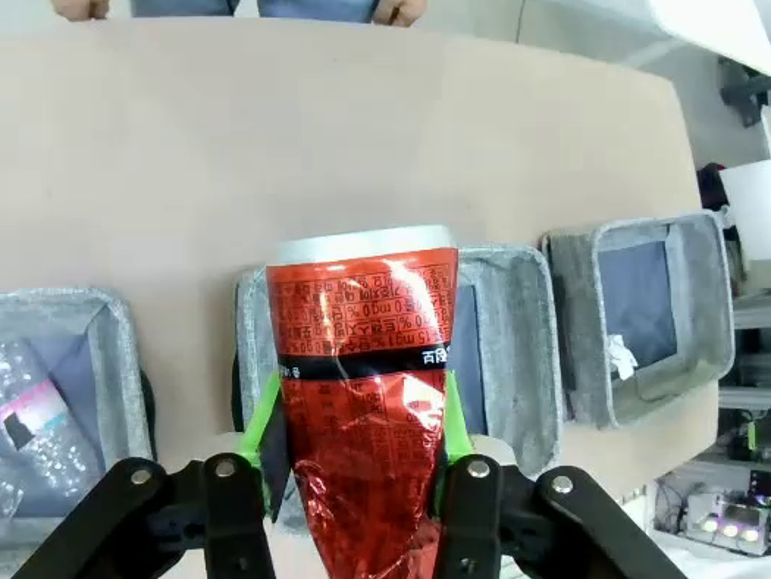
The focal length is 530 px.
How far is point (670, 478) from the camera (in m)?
1.676
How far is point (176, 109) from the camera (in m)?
0.459
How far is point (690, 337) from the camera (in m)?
0.638
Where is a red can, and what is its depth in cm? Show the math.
Position in the image: (364, 413)
Edges: (288, 429), (444, 410)
Size in pixels = sqrt((444 - 288)^2 + (429 - 410)^2) = 157 px
Actual size ≈ 3.8 cm
Distance from the camera = focal length * actual size / size in pixels = 530 * 3.8 / 157 = 12.8 cm
